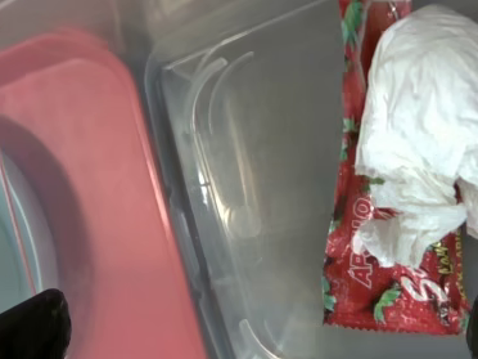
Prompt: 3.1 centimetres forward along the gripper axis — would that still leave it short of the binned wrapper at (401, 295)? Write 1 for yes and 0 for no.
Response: 1

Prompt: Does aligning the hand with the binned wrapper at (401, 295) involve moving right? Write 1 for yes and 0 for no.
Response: 1

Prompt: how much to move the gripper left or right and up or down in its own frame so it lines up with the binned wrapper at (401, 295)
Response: right 4.9 centimetres and down 4.0 centimetres

